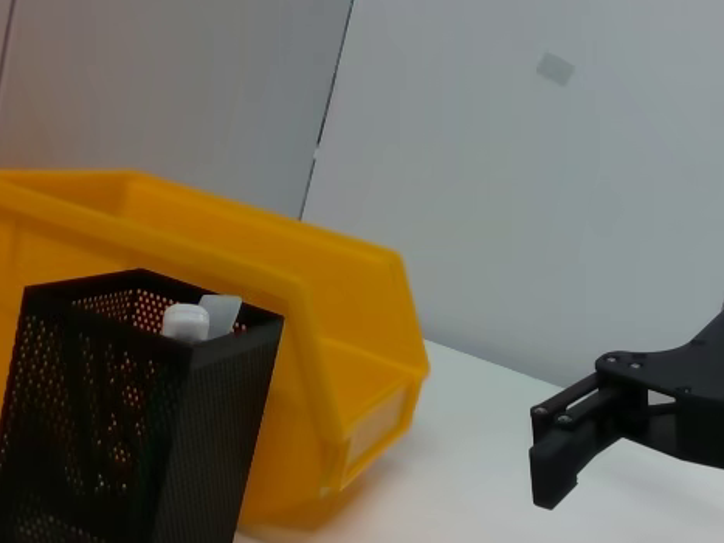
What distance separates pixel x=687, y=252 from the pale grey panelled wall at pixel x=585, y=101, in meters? About 0.157 meters, straight-line.
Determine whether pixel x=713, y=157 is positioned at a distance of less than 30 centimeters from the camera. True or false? False
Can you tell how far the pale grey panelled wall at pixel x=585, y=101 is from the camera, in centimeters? 81.2 centimeters, roughly.
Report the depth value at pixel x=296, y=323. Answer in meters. That's 0.408 meters.
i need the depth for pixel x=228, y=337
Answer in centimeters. Roughly 34.4 centimeters from the viewpoint.
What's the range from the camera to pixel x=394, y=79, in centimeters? Approximately 86.7 centimeters.
